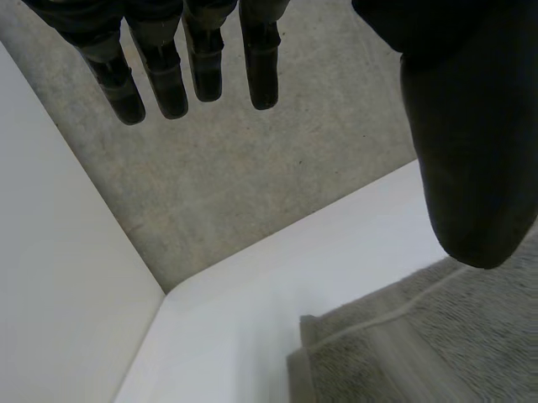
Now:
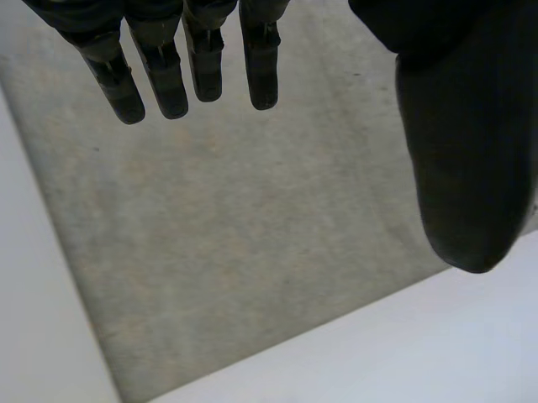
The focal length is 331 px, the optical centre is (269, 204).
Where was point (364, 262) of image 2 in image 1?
[377, 135]
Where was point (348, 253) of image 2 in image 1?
[361, 128]
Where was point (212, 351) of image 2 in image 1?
[234, 233]
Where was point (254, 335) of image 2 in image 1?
[273, 215]
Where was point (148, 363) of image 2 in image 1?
[176, 249]
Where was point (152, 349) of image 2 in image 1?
[178, 236]
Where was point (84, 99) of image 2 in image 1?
out of view
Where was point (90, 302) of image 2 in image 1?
[111, 199]
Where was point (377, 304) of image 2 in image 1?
[391, 175]
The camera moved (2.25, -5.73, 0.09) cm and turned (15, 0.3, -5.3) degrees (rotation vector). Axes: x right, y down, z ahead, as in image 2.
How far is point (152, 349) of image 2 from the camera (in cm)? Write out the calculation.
Same point in image 1: (178, 236)
Lens distortion: small
With the camera's turn undone = (178, 236) rotated by (-15, -0.3, 5.3) degrees = (164, 318)
Parallax in y = 318 - 349 = -31 px
Pixels from centre = 318 - 204 = 114 px
Depth = (focal length × move down - pixels from centre × move ahead) / parallax = (331 × (-5.73) - 114 × 0.09) / (-31) = (-1896.63 - 10.26) / (-31) = -1906.89 / (-31) = 61.5 cm
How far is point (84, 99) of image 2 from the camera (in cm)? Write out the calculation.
Same point in image 1: out of view, so can't triangulate
Estimated depth ≈ 61.6 cm
